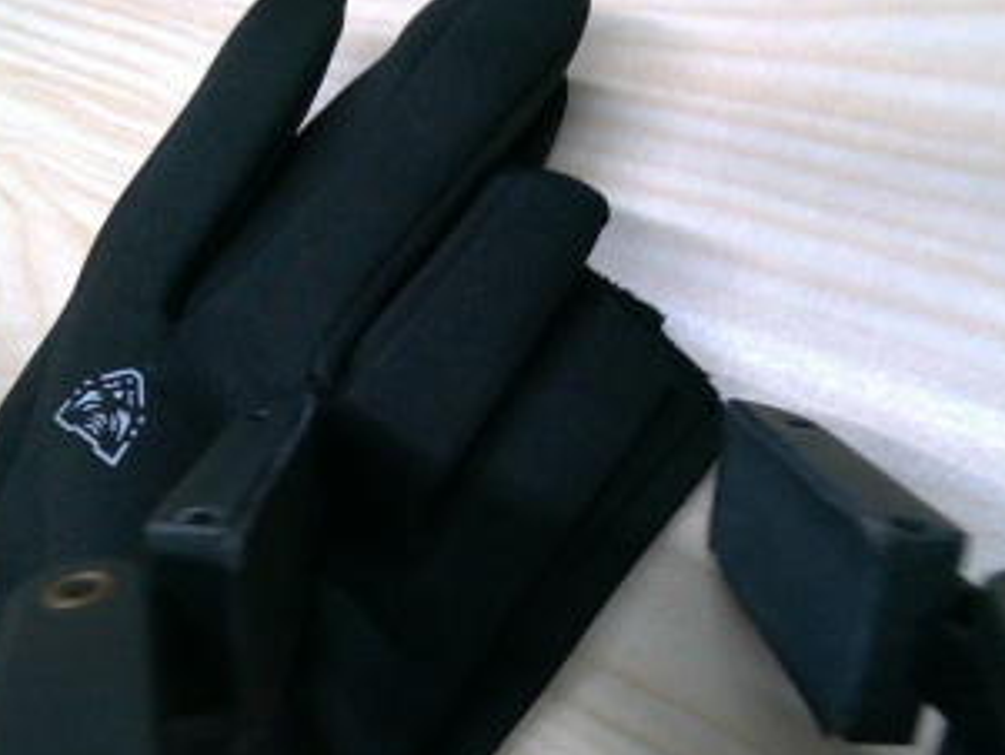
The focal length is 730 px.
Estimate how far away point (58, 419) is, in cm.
10.0
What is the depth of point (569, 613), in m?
0.108
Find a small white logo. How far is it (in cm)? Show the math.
Position in the image: (101, 412)
Opposite edges: (86, 438), (139, 373)
Span in pixels = sqrt((139 - 86)^2 + (438 - 373)^2) = 84 px
Real span ≈ 1.1 cm
Depth = focal length * real span / span in pixels = 730 * 1.1 / 84 = 9.6 cm
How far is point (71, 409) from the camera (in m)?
0.100
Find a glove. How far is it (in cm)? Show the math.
Position in the image: (342, 258)
Opposite edges: (73, 294), (577, 633)
Span in pixels = sqrt((577 - 73)^2 + (633 - 294)^2) = 607 px
Real span ≈ 8.9 cm
Depth = focal length * real span / span in pixels = 730 * 8.9 / 607 = 10.7 cm
